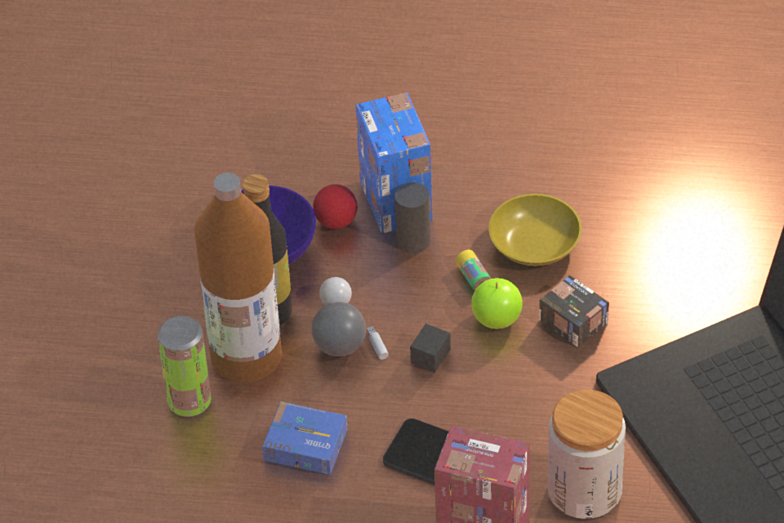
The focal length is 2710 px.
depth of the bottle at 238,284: 3.17 m
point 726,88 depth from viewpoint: 3.61 m
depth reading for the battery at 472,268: 3.39 m
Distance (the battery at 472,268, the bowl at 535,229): 0.12 m
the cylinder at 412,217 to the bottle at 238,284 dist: 0.31 m
